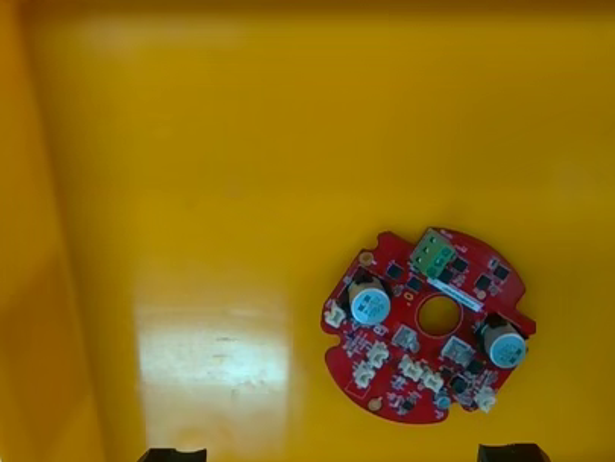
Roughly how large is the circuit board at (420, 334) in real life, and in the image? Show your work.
Real span: about 9.0 cm
Opposite edges: (372, 412), (479, 241)
Span in pixels = sqrt((479 - 372)^2 + (412 - 241)^2) = 202 px
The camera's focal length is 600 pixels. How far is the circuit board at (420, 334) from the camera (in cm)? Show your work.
Depth = focal length * real span / span in pixels = 600 * 9.0 / 202 = 26.7 cm
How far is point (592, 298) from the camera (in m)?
0.267
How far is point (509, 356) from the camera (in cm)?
24.8
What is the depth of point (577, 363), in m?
0.280
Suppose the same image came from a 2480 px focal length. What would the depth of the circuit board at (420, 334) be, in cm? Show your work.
Depth = focal length * real span / span in pixels = 2480 * 9.0 / 202 = 110.5 cm
